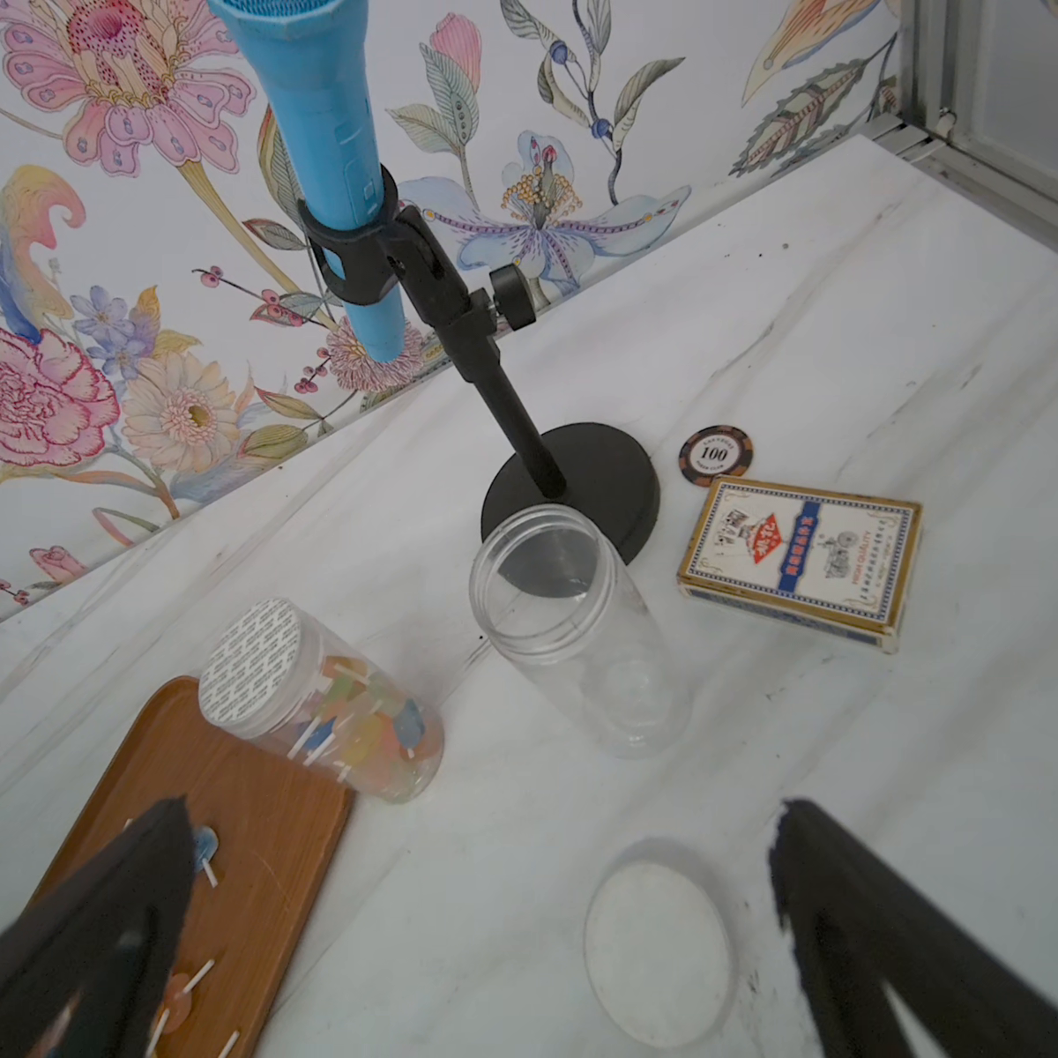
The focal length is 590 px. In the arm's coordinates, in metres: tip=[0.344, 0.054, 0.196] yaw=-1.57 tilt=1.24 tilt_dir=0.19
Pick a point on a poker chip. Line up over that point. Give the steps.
Poker chip: pixel (717, 453)
Where the gripper would land: (718, 973)
Offset right in the image ≈ 0.055 m
Offset up in the image ≈ 0.221 m
Image right, in the arm's axes = (cos(yaw), sin(yaw)) = (cos(-1.57), sin(-1.57)) = (0.001, -1.000)
Image up, in the arm's axes = (-sin(yaw), cos(yaw)) = (1.000, 0.001)
Move = offset right * image right + offset up * image up = 0.055 * (0.001, -1.000) + 0.221 * (1.000, 0.001) = (0.221, -0.055) m
Goal = tip + move = (0.344, 0.054) + (0.221, -0.055) = (0.565, -0.001) m
Distance to move = sqrt(0.221^2 + (-0.055)^2) = 0.228 m
Lined up to begin with (within 0.02 m)? 0.228 >= 0.02, so no
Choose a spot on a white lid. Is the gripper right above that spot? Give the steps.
White lid: pixel (247, 670)
Where the gripper would land: (718, 973)
Offset right in the image ≈ -0.144 m
Offset up in the image ≈ 0.090 m
Image right, in the arm's axes = (cos(yaw), sin(yaw)) = (cos(-1.57), sin(-1.57)) = (0.001, -1.000)
Image up, in the arm's axes = (-sin(yaw), cos(yaw)) = (1.000, 0.001)
Move = offset right * image right + offset up * image up = -0.144 * (0.001, -1.000) + 0.090 * (1.000, 0.001) = (0.090, 0.144) m
Goal = tip + move = (0.344, 0.054) + (0.090, 0.144) = (0.434, 0.198) m
Distance to move = sqrt(0.090^2 + 0.144^2) = 0.170 m
Lined up (within 0.02 m)? 0.170 >= 0.02, so no
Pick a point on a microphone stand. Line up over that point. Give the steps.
Microphone stand: pixel (582, 465)
Where the gripper would land: (718, 973)
Offset right in the image ≈ -0.019 m
Offset up in the image ≈ 0.232 m
Image right, in the arm's axes = (cos(yaw), sin(yaw)) = (cos(-1.57), sin(-1.57)) = (0.001, -1.000)
Image up, in the arm's axes = (-sin(yaw), cos(yaw)) = (1.000, 0.001)
Move = offset right * image right + offset up * image up = -0.019 * (0.001, -1.000) + 0.232 * (1.000, 0.001) = (0.232, 0.019) m
Goal = tip + move = (0.344, 0.054) + (0.232, 0.019) = (0.576, 0.073) m
Distance to move = sqrt(0.232^2 + 0.019^2) = 0.233 m
Lined up to begin with (within 0.02 m)? 0.233 >= 0.02, so no
